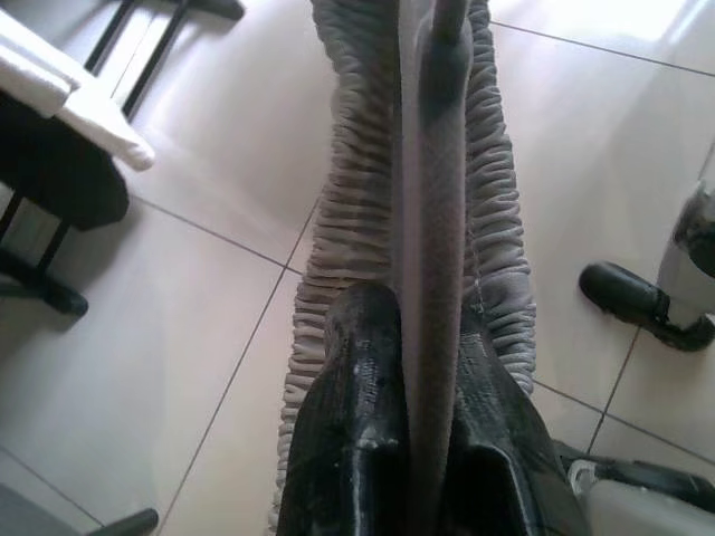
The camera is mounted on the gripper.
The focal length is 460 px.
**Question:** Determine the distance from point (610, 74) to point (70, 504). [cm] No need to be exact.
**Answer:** 122 cm.

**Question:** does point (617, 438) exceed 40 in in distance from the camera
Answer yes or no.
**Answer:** No.

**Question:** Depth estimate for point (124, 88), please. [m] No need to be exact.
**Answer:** 0.99 m.

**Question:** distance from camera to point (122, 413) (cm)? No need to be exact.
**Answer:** 84 cm.

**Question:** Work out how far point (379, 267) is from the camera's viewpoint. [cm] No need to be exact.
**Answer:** 12 cm.

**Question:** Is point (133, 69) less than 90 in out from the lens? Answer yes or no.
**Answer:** Yes.

